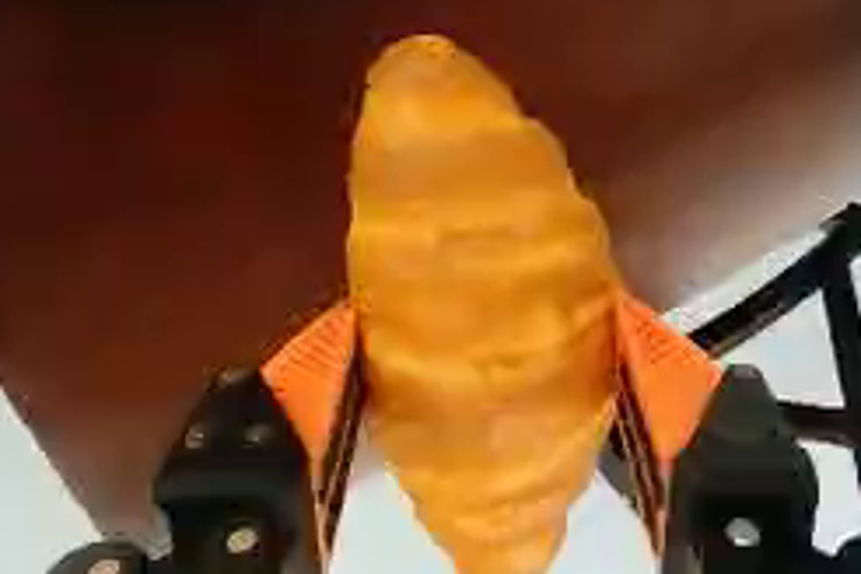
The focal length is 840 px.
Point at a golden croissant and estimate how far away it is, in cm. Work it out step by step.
Pixel: (481, 274)
Edge pixels: (358, 315), (610, 315)
Apparent size = 610 - 358 = 252 px
True size ≈ 5.5 cm
Distance = focal length × true size / apparent size = 840 × 5.5 / 252 = 18.3 cm
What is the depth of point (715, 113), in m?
0.381
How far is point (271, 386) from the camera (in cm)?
15.3
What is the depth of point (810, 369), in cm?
141.0
